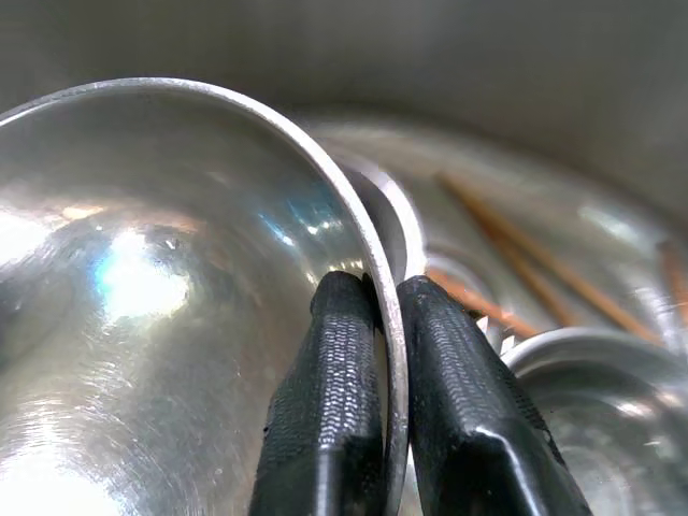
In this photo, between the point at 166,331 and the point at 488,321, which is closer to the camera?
the point at 166,331

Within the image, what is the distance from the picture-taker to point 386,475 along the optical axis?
6.6 cm

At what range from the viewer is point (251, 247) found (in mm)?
122

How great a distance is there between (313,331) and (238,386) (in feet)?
0.174

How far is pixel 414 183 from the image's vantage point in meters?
0.322

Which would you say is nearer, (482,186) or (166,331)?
(166,331)

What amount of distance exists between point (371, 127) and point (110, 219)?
0.222 m

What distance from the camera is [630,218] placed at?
290mm

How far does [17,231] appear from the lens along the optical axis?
0.427 ft

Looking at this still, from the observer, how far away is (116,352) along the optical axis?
0.409 feet

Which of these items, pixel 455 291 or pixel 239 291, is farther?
pixel 455 291

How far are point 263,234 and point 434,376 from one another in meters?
0.070

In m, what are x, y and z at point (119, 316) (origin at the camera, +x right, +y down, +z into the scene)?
(-0.068, 0.019, 0.129)

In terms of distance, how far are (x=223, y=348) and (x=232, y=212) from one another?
0.126 feet

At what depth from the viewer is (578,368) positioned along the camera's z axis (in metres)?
0.231

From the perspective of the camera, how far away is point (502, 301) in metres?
0.298

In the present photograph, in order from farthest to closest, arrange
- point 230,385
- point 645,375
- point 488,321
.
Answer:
point 488,321
point 645,375
point 230,385

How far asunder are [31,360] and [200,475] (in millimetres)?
63

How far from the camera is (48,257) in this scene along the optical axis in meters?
0.131

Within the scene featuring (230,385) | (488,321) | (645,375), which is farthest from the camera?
(488,321)

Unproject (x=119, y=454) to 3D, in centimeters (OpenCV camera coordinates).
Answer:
(-6.0, 5.3, 11.3)

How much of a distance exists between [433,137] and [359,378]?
0.283 metres

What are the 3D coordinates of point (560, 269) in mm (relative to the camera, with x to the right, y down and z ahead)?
(145, 12, 293)
